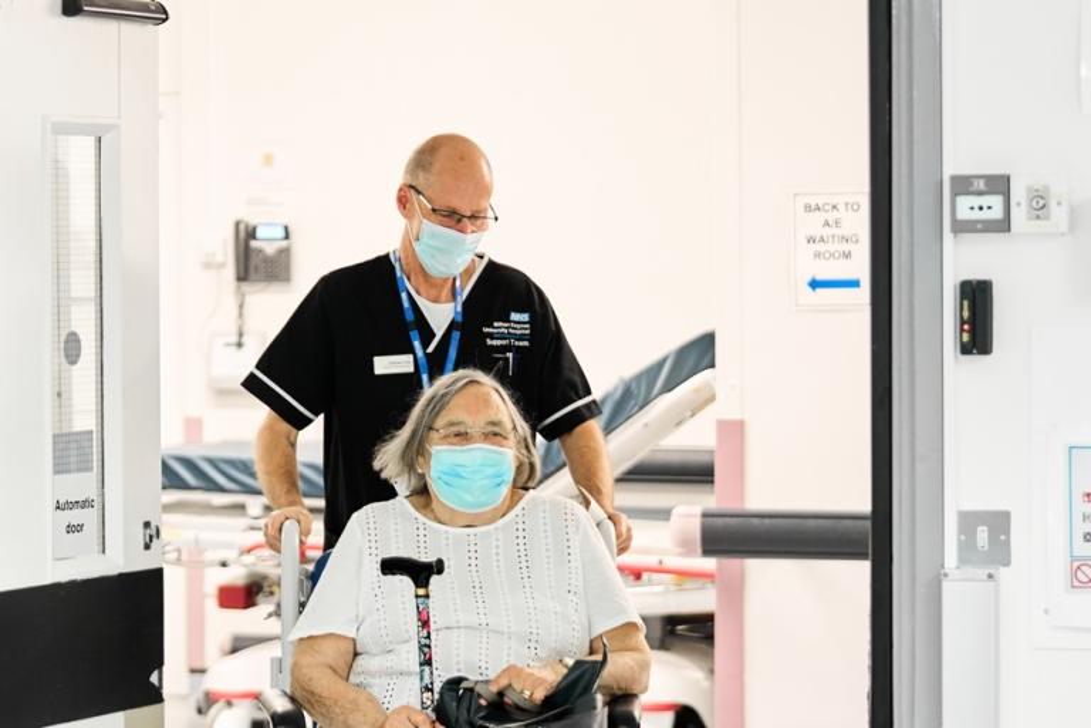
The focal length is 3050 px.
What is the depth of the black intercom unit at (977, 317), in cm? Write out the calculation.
Edges: (975, 279), (975, 355)
Actual size parallel to the image plane: about 12.7 cm
Size in pixels = 355 - 279 = 76 px
Depth = focal length * actual size / size in pixels = 3050 * 12.7 / 76 = 509.7 cm
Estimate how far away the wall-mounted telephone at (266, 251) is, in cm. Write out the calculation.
Edges: (263, 222), (263, 283)
Actual size parallel to the image plane: about 24.9 cm
Size in pixels = 283 - 222 = 61 px
Depth = focal length * actual size / size in pixels = 3050 * 24.9 / 61 = 1245.0 cm
